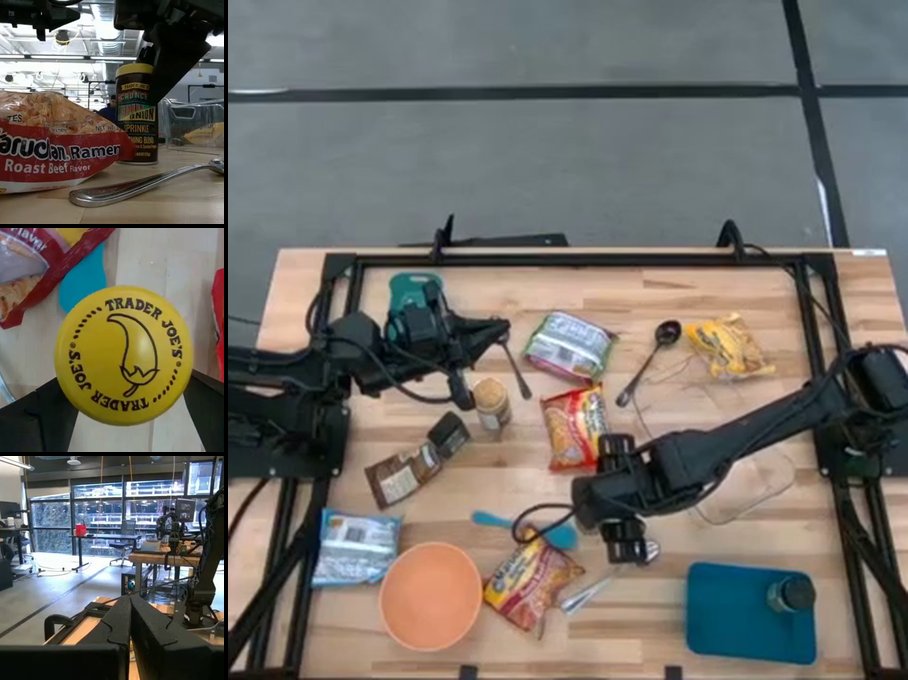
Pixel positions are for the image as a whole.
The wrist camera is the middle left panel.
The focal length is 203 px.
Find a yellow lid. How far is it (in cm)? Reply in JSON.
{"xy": [124, 355], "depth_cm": 7.0}
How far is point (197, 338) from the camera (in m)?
0.178
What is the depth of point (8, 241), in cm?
12.6
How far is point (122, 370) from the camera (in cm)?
7.0
